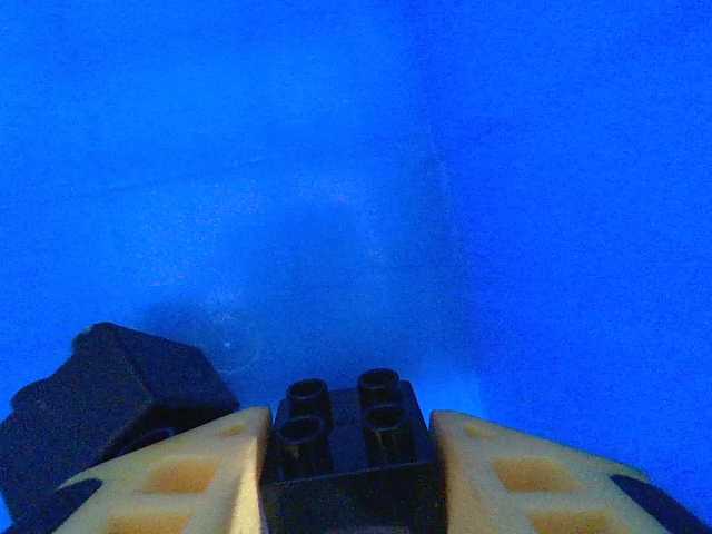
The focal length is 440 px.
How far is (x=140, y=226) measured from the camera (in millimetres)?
107

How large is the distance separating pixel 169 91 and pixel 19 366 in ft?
0.250

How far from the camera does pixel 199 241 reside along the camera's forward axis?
0.109m

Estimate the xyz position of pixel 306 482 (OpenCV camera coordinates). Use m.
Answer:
(-0.007, 0.036, 0.074)

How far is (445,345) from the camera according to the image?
11.9 centimetres

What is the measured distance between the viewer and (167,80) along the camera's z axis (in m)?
0.105

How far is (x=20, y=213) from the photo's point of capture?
10.3 cm

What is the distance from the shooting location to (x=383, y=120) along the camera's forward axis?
0.113 metres

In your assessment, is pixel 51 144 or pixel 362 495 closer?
pixel 362 495

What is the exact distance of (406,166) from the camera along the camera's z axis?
115 mm

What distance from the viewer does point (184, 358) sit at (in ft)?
0.304

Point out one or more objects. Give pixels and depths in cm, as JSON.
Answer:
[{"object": "black lego", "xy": [350, 445], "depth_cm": 8.5}]

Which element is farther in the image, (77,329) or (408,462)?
(77,329)

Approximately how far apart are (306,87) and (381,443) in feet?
0.279

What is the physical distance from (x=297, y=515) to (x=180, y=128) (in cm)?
9.0

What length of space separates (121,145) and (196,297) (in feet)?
0.135

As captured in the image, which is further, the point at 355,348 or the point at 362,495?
the point at 355,348

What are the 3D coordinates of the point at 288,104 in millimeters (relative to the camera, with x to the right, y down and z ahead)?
(-15, -41, 110)
